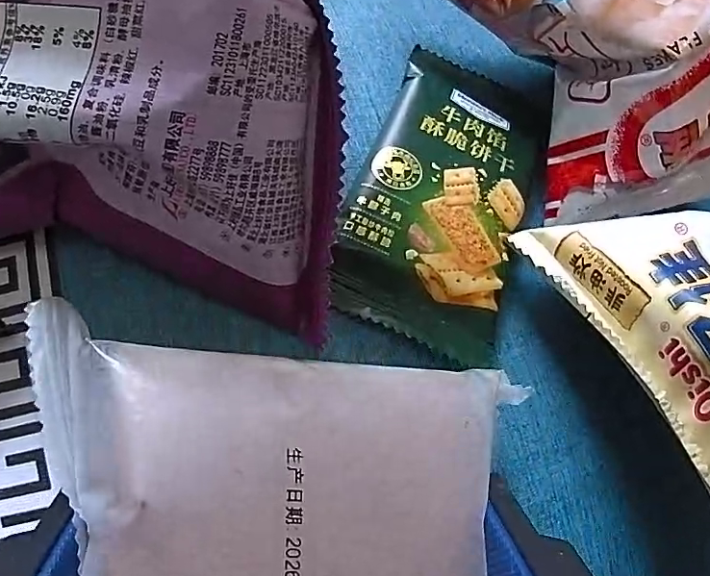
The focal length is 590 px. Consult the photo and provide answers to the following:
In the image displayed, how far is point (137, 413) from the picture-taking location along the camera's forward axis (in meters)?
0.10

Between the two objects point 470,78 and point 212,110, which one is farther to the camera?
point 470,78

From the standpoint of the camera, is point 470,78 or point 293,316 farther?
point 470,78

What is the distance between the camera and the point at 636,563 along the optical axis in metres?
0.14

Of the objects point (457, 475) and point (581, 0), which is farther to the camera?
point (581, 0)

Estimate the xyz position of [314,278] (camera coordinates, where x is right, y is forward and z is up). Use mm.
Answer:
(-9, 129, 2)

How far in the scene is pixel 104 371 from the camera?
0.10m

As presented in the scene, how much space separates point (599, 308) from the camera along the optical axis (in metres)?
0.14

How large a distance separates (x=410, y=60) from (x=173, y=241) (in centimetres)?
10.1

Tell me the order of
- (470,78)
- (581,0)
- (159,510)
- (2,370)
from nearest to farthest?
1. (159,510)
2. (2,370)
3. (581,0)
4. (470,78)

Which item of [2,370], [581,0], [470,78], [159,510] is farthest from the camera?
[470,78]

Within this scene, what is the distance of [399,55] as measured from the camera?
0.610ft

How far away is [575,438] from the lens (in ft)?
0.48

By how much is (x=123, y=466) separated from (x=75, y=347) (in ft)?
0.09

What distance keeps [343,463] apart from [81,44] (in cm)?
8.8

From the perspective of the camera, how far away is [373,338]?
144 millimetres

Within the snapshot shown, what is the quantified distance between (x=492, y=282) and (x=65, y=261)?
107 millimetres

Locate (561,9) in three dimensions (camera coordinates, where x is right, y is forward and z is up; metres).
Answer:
(0.059, 0.146, 0.078)

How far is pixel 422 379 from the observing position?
11.3 centimetres

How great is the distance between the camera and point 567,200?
0.548 ft

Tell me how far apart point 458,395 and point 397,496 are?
0.96 inches

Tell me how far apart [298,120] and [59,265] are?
0.227 feet

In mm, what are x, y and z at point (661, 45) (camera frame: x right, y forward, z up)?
(82, 132, 64)
